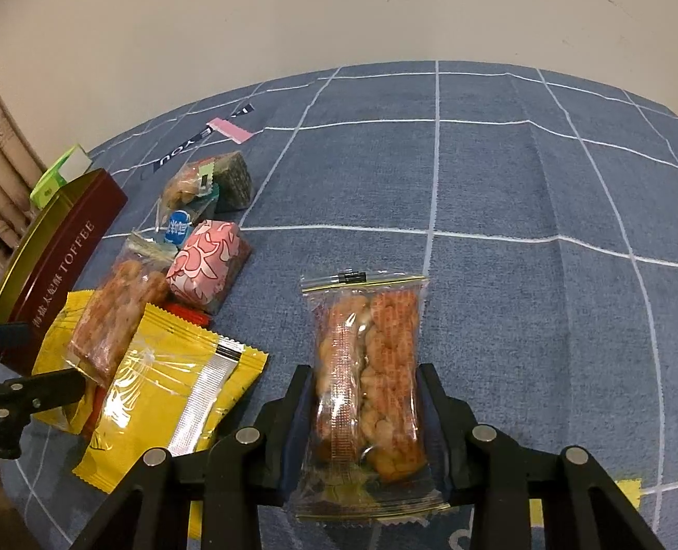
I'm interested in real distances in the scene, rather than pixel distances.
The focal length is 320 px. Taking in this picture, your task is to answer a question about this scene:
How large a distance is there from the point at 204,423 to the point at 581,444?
0.15 meters

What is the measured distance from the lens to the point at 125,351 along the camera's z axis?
0.450 ft

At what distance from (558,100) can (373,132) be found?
0.647 ft

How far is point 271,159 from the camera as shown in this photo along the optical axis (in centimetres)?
25.1

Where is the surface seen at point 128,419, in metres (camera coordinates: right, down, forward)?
(-0.097, 0.063, 0.112)

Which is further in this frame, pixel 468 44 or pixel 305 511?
pixel 468 44

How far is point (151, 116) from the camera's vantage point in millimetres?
493

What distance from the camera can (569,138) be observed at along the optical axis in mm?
191

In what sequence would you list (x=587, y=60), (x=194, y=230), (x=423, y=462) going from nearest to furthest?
(x=423, y=462)
(x=194, y=230)
(x=587, y=60)

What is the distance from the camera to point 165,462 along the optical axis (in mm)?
63

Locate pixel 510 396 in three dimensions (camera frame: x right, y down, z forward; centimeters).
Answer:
(6.8, 4.8, 10.8)

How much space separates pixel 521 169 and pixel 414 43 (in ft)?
0.84

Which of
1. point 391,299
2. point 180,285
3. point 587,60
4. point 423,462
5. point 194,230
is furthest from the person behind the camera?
point 587,60

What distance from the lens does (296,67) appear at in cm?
37.8

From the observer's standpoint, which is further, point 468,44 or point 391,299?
point 468,44

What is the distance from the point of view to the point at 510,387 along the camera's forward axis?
0.362 feet

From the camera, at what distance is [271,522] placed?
9.9 cm

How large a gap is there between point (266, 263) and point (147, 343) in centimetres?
8.1

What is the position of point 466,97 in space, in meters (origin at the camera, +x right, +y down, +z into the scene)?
(0.114, -0.168, 0.249)

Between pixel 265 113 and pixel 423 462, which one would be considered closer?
pixel 423 462

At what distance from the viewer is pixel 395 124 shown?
24.0cm

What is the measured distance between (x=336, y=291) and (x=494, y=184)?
0.13 meters

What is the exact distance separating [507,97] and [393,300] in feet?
0.84
